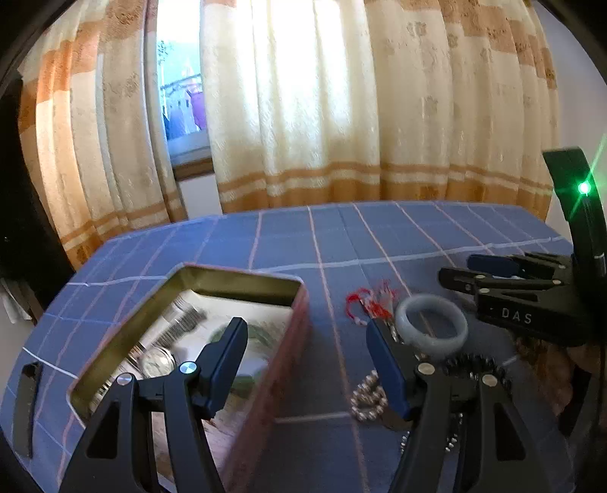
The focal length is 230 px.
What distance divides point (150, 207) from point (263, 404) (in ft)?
2.528

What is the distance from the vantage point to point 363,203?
444 mm

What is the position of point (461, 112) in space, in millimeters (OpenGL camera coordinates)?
(612, 590, -624)

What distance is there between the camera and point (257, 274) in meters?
0.207

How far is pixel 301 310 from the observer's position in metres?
0.176

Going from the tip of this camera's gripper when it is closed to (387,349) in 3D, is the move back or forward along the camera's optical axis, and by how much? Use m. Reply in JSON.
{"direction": "back", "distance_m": 0.044}

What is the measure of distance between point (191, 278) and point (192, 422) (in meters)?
0.216

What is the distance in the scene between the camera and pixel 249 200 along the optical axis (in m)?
0.765

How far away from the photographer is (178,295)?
23.5cm

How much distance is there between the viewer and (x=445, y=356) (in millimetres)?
154

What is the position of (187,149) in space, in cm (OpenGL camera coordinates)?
(-46.6, 44.4, -75.6)

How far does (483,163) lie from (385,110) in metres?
0.555

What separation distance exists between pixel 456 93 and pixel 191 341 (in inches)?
42.20

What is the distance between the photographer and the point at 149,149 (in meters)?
0.555

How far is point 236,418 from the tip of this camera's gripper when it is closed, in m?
0.094

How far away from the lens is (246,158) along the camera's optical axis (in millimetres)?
704

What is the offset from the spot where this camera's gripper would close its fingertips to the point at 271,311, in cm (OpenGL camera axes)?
(-3.3, -1.2, -8.7)

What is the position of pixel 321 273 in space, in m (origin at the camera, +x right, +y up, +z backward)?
(0.018, -0.014, -0.275)

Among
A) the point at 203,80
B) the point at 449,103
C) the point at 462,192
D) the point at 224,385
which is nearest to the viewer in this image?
the point at 224,385

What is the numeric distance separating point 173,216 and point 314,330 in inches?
30.03

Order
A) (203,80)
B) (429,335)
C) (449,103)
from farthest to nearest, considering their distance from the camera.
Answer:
(449,103) → (203,80) → (429,335)

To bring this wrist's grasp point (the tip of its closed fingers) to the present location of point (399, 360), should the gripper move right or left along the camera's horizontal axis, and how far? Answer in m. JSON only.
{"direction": "right", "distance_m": 0.036}

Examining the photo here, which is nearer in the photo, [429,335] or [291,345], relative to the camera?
[291,345]

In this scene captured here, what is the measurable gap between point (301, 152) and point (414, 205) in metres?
0.403

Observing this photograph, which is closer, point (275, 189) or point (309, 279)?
point (309, 279)

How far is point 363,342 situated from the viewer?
18.9 cm

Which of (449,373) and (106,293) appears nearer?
(449,373)
